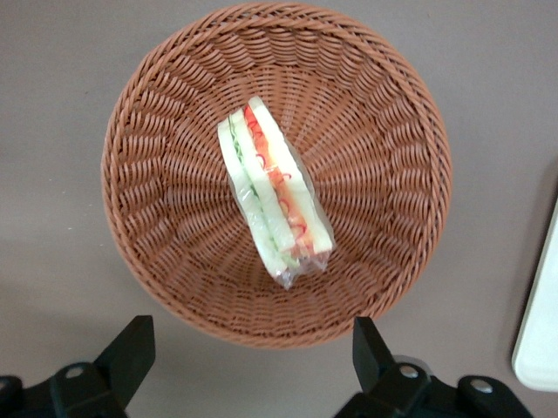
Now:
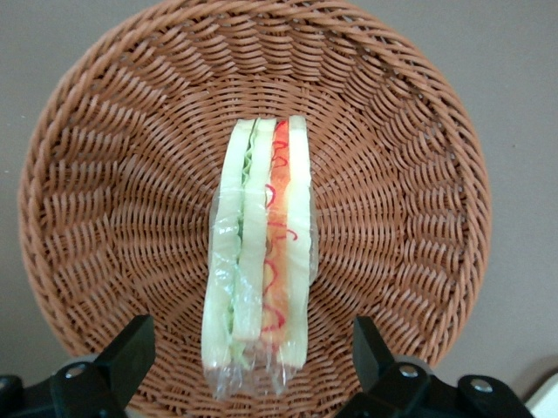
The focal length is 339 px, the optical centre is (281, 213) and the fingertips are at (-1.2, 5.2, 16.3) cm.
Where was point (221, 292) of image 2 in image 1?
[260, 231]
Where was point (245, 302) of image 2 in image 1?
[277, 230]
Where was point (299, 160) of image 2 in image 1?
[268, 127]
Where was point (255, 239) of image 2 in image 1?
[266, 191]
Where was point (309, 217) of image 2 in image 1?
[293, 160]
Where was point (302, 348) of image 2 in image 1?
[325, 237]
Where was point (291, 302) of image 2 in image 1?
[304, 214]
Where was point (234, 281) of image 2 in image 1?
[265, 223]
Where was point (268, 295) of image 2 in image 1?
[290, 219]
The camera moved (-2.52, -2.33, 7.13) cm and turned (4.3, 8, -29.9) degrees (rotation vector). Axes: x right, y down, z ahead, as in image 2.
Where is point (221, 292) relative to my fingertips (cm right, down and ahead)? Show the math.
Match in image 1: (260, 231)
Lens distortion: small
Corrected for the turn = (260, 231) rotated by (-4.3, -8, 29.9) degrees = (201, 231)
Disparity in y = 231 - 292 = -61 px
Pixels from centre = 231 - 213 = 18 px
Depth = (focal length * move down - pixels from centre * move ahead) / disparity = (339 * (-2.33) - 18 * 7.13) / (-61) = (-789.87 - 128.34) / (-61) = -918.21 / (-61) = 15.1 cm
Right of the camera = (x - centre x) * depth / focal length = (221 - 281) * 15.1 / 339 = -2.7 cm
Down from the camera = (y - centre y) * depth / focal length = (292 - 213) * 15.1 / 339 = 3.5 cm
Offset = (right, down, depth) - fingertips = (-2.7, 3.5, 15.1) - (-1.2, 5.2, 16.3) = (-1.5, -1.7, -1.2) cm
If I closed now, would that point be between the fingertips? no
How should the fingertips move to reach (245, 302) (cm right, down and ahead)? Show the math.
Match in image 1: (277, 230)
Lens distortion: small
Corrected for the turn = (277, 230) rotated by (-4.3, -8, 29.9) degrees = (216, 238)
Disparity in y = 238 - 302 = -64 px
Pixels from centre = 238 - 213 = 25 px
Depth = (focal length * move down - pixels from centre * move ahead) / disparity = (339 * (-2.33) - 25 * 7.13) / (-64) = (-789.87 - 178.25) / (-64) = -968.12 / (-64) = 15.1 cm
Right of the camera = (x - centre x) * depth / focal length = (245 - 281) * 15.1 / 339 = -1.6 cm
Down from the camera = (y - centre y) * depth / focal length = (302 - 213) * 15.1 / 339 = 4.0 cm
Offset = (right, down, depth) - fingertips = (-1.6, 4.0, 15.1) - (-1.2, 5.2, 16.3) = (-0.4, -1.2, -1.2) cm
If I closed now, would that point be between the fingertips? maybe
